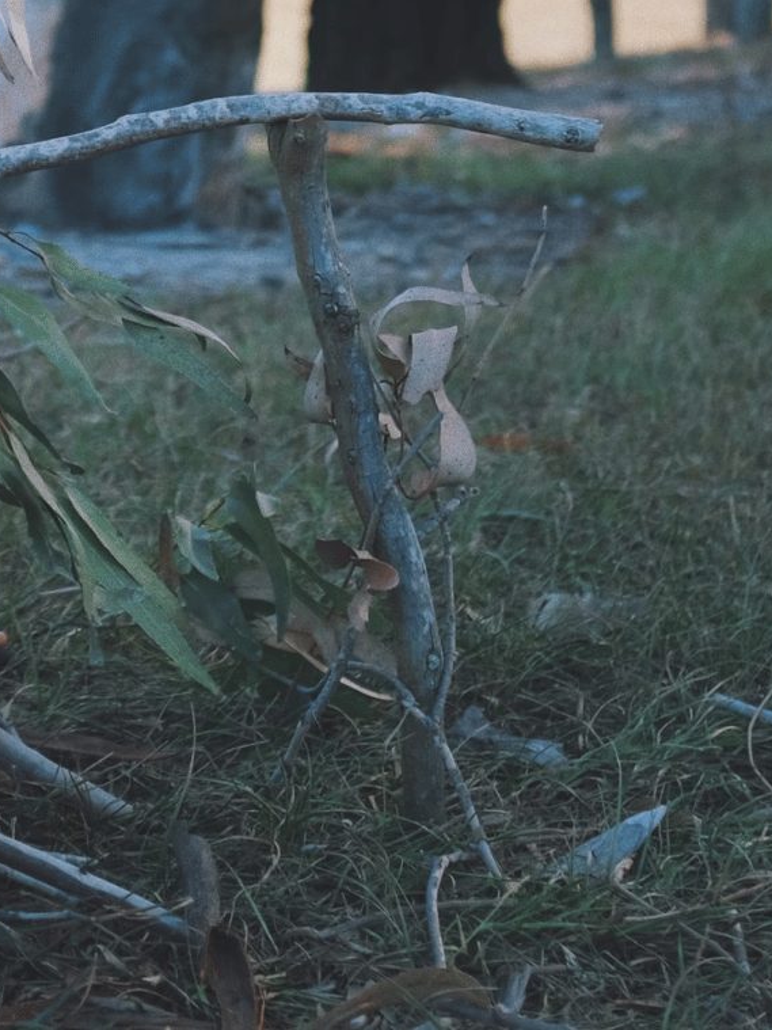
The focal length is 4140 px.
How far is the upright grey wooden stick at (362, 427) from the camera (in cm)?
212.9
